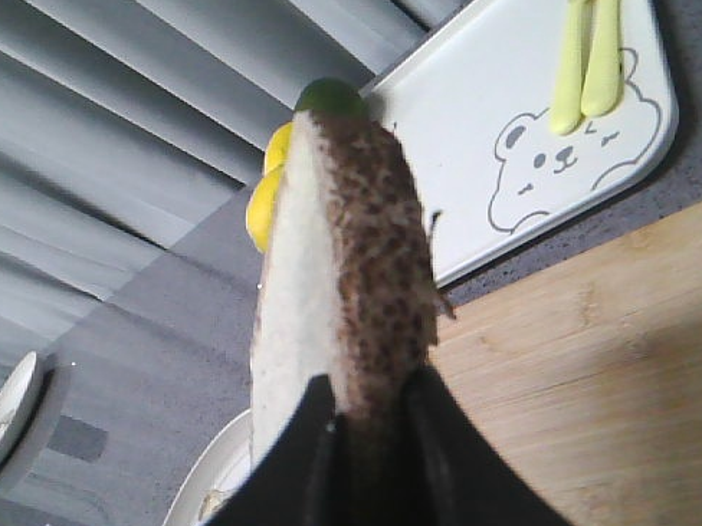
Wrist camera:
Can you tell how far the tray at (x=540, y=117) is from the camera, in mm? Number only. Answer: 424
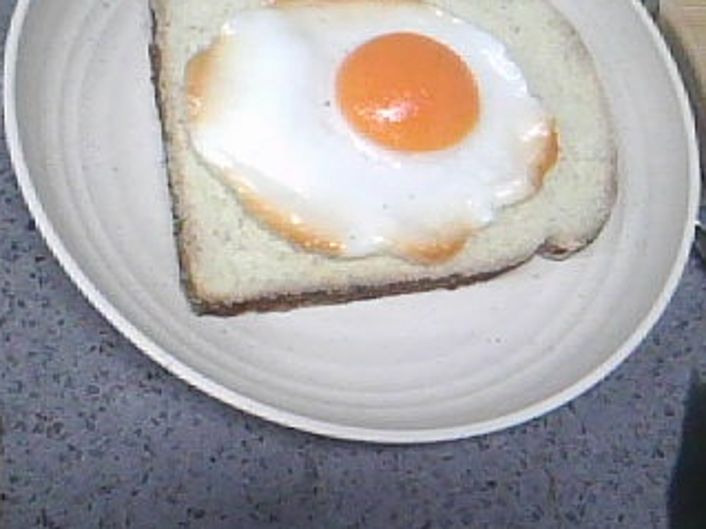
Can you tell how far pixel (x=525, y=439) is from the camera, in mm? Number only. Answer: 300
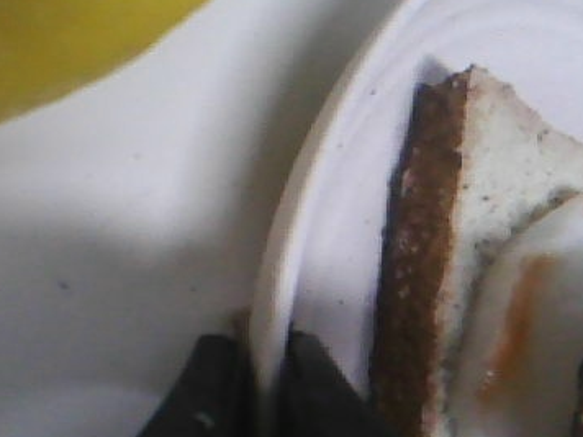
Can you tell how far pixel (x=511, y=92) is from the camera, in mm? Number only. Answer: 160
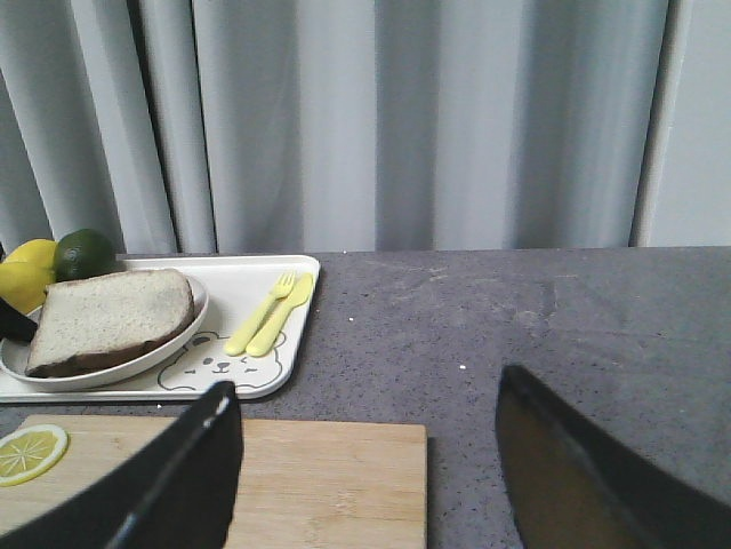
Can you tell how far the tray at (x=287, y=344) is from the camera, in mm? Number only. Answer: 545
